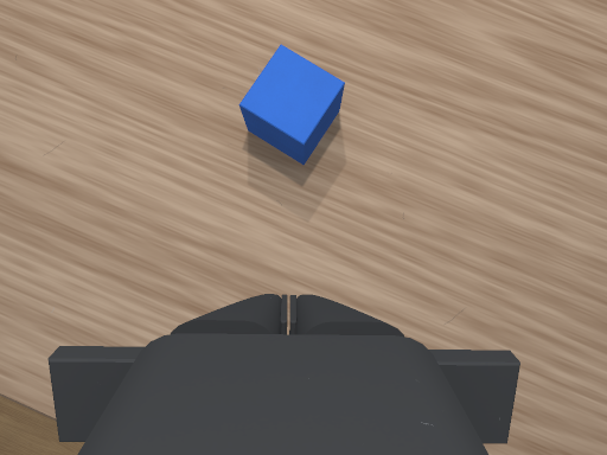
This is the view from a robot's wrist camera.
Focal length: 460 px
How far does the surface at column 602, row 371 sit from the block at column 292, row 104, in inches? Roughly 9.1 inches.
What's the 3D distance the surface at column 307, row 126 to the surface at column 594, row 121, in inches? Somewhere around 7.2 inches.
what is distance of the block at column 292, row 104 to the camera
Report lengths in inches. Depth: 9.6 inches.
